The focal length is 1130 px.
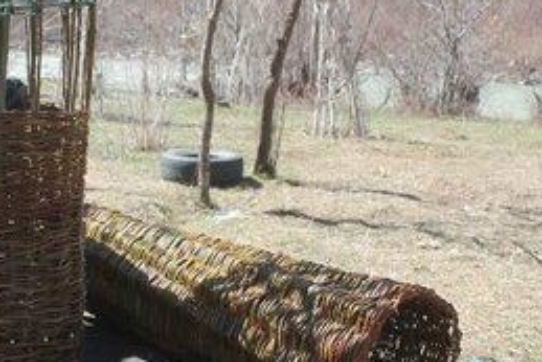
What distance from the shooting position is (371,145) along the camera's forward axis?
32.1 ft

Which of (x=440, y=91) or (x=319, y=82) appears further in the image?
(x=440, y=91)

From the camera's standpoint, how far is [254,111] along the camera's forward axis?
12140mm

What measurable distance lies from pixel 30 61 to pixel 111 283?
615 mm

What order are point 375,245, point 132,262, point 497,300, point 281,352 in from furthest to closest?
point 375,245 → point 497,300 → point 132,262 → point 281,352

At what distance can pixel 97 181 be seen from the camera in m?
7.34

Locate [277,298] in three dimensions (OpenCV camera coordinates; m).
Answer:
(0.01, 0.20, 1.97)

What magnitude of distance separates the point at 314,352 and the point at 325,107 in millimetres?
8707

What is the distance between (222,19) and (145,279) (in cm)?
1035

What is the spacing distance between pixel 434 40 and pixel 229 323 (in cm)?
1162

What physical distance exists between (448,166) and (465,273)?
3.39m

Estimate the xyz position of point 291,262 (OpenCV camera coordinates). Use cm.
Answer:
(4, 15, 211)

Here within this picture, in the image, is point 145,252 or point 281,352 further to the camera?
point 145,252

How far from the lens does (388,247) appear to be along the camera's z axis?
5871 mm

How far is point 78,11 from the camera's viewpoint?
200cm

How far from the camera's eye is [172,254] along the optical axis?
2235 millimetres

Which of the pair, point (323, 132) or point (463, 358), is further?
point (323, 132)

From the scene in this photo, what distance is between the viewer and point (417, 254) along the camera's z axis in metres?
5.76

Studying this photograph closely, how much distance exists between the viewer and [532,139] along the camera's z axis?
10835mm

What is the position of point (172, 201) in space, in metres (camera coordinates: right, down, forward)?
(-0.60, 0.13, 6.85)

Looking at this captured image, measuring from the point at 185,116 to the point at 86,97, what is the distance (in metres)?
9.81

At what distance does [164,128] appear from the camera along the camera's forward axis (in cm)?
986

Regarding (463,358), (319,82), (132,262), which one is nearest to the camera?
(132,262)
